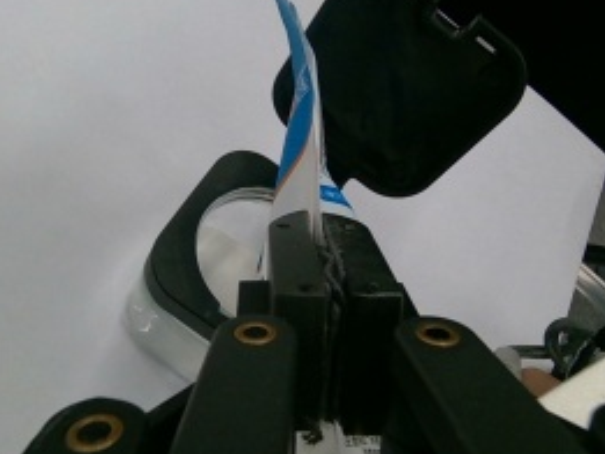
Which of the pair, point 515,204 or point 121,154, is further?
point 515,204

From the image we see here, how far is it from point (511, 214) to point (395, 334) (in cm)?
34.1

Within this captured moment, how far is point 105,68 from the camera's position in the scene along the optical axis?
28.7cm

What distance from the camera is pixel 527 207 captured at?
1.309ft

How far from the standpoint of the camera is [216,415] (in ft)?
0.192

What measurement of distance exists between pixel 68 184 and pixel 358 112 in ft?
0.497

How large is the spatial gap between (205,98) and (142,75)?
39 millimetres

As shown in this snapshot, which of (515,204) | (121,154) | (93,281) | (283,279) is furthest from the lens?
(515,204)

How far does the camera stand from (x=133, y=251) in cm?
24.9

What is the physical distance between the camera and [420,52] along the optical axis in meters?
0.176

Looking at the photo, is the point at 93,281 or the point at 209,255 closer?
the point at 209,255

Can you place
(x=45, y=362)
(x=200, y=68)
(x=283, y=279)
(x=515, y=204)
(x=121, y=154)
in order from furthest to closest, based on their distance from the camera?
(x=515, y=204) → (x=200, y=68) → (x=121, y=154) → (x=45, y=362) → (x=283, y=279)

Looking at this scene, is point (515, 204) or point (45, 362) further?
point (515, 204)

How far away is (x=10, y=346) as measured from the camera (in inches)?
8.12

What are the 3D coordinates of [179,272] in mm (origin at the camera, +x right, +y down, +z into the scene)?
(-42, 15, 169)

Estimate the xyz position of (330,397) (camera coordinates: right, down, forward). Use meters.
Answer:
(0.005, 0.030, 0.088)

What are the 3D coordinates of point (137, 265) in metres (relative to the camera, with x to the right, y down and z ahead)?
(-0.083, 0.019, 0.247)

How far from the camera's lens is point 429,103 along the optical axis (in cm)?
18.4

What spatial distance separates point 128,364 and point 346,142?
0.457 ft

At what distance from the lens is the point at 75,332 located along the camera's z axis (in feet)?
0.723

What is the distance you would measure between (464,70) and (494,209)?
0.227 m

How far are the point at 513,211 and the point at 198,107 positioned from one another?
24.4 centimetres

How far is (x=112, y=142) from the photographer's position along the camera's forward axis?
0.269 meters
